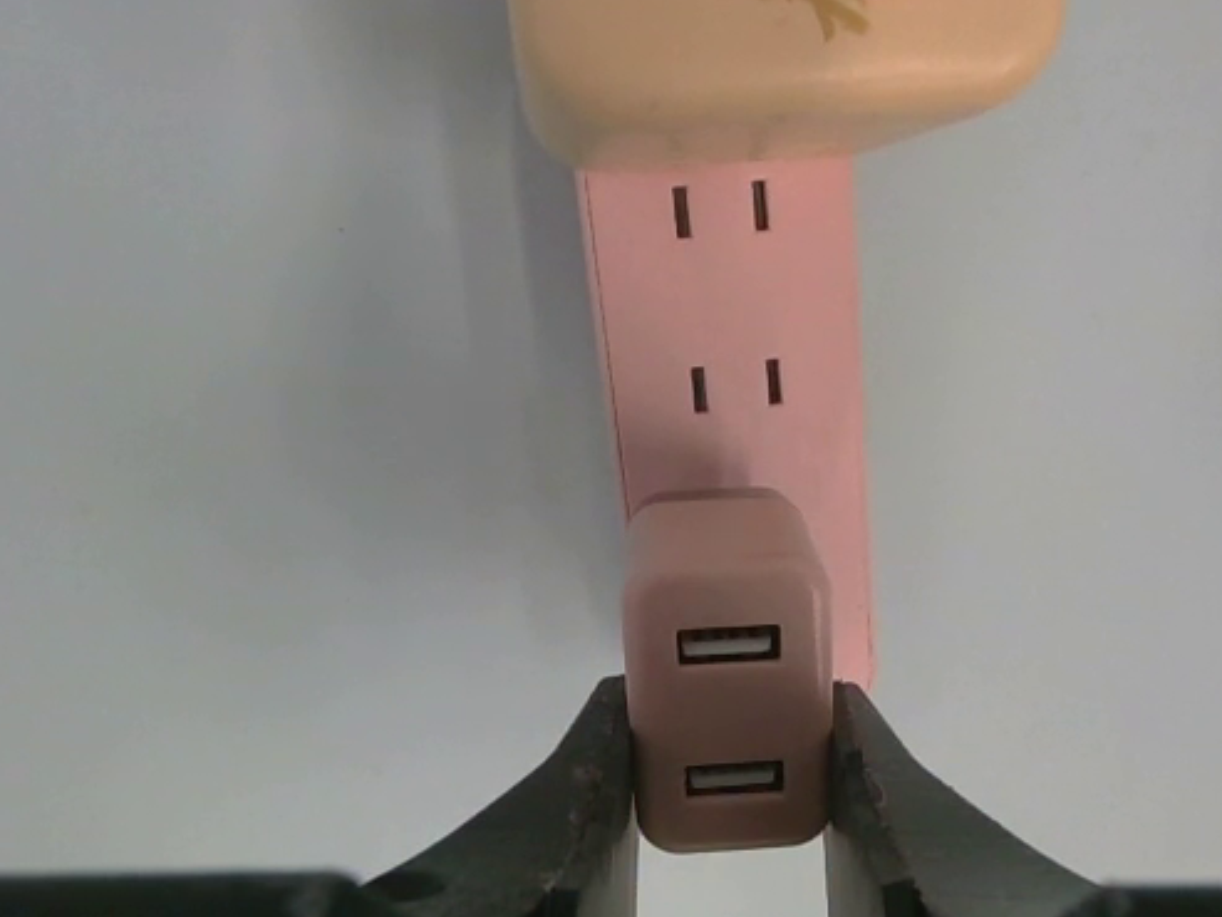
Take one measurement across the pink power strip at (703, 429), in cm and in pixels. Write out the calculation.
Physical size ≈ 4.3 cm
Edges: (615, 434), (860, 421)
Size in the image = sqrt((860 - 615)^2 + (434 - 421)^2) = 245 px
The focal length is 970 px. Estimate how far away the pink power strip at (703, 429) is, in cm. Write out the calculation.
Distance from the camera = focal length * physical size / size in the image = 970 * 4.3 / 245 = 17.0 cm
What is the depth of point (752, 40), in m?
0.09
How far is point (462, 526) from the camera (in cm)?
18.9
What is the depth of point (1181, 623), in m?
0.23
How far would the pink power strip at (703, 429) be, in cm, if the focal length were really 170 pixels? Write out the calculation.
Distance from the camera = focal length * physical size / size in the image = 170 * 4.3 / 245 = 3.0 cm
